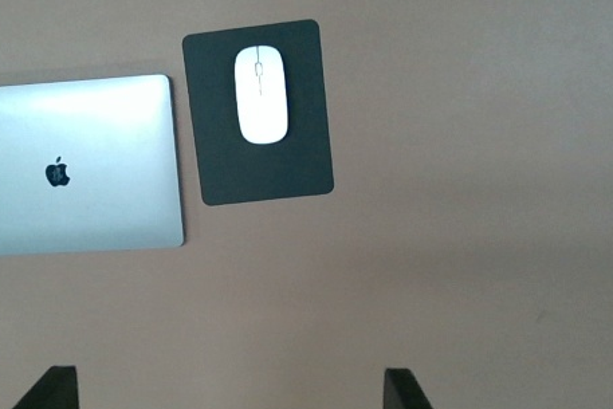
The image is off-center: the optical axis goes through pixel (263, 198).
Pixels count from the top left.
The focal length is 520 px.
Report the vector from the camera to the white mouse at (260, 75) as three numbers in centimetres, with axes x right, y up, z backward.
-0.3, 14.4, -60.7

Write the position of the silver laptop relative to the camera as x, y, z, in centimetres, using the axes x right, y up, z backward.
-26.0, 4.0, -64.5

